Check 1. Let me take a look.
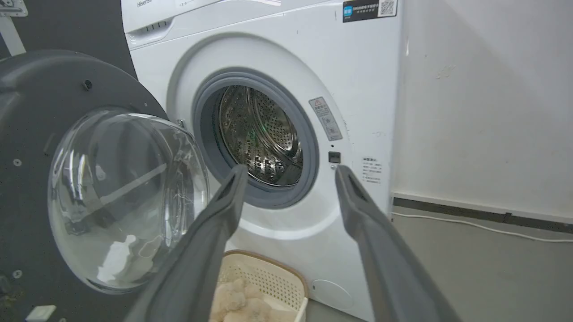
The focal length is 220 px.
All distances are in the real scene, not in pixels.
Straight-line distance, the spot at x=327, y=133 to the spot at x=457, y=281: 650 millimeters.
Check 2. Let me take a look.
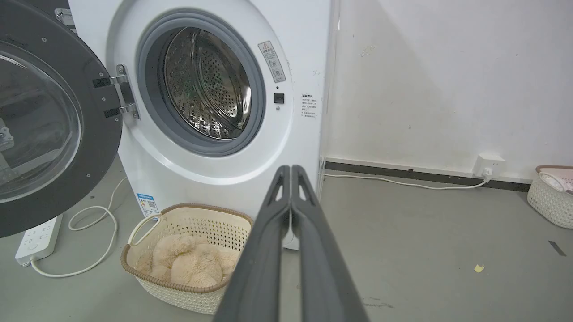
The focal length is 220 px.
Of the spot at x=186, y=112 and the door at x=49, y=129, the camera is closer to the door at x=49, y=129.
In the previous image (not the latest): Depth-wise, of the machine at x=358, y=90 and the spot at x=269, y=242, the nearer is the machine at x=358, y=90.
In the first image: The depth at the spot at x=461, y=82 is 673 millimeters.
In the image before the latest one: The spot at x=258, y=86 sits 409 millimeters from the camera.
